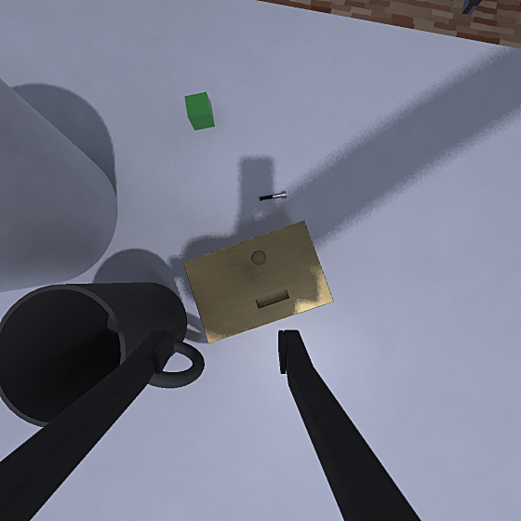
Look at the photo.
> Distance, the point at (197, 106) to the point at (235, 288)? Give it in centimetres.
roughly 18.8 centimeters
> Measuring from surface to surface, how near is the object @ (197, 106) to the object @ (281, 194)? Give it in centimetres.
roughly 9.3 centimeters
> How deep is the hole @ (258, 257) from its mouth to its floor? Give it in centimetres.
roughly 0.7 centimeters
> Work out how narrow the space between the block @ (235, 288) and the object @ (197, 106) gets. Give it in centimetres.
roughly 13.9 centimeters
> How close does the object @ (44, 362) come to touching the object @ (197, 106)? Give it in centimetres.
roughly 16.9 centimeters
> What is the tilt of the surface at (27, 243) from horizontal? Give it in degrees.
roughly 83°
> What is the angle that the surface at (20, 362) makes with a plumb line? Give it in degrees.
roughly 0°
